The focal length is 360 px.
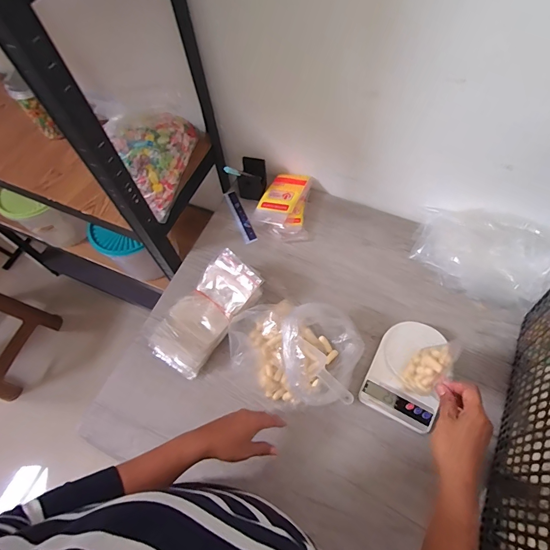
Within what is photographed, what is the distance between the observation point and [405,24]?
2.239 ft

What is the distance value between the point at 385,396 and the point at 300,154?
564mm

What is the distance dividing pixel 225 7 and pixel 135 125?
26.5 centimetres

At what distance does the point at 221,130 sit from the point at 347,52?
0.308 meters

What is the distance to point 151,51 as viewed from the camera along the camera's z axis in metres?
0.614

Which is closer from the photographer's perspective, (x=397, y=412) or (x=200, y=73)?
(x=397, y=412)

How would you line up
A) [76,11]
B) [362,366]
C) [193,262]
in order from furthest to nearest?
[193,262], [362,366], [76,11]

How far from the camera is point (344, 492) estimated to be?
595 mm

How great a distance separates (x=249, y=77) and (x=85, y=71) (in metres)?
0.310

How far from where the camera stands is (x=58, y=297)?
1.538m

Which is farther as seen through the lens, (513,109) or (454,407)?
(513,109)

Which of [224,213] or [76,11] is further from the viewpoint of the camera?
[224,213]

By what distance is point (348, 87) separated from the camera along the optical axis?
0.747 m

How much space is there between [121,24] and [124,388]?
607 mm

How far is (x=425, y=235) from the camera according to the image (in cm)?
74.8

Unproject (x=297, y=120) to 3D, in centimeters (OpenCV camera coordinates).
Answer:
(5.0, -34.6, 80.0)

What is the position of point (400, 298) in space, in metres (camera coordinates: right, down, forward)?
(0.258, 0.048, 0.734)

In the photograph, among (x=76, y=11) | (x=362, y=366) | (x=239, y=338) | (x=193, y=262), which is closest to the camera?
(x=76, y=11)

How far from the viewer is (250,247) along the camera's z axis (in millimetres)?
804

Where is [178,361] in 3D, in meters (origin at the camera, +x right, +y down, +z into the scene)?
(-0.173, 0.155, 0.640)

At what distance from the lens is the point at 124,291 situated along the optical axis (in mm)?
1585

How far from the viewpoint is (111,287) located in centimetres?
159.1

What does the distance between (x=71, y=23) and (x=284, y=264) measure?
519 millimetres
